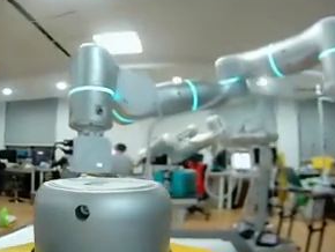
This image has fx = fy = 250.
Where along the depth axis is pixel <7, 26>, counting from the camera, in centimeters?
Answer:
240.5 centimeters
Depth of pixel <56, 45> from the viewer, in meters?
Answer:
3.147 meters
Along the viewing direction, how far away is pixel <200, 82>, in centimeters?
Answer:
72.4 centimeters
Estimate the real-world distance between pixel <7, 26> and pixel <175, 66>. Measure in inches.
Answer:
107.4 inches
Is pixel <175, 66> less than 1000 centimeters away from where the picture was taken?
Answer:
yep
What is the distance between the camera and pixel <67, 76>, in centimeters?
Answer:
437.1 centimeters
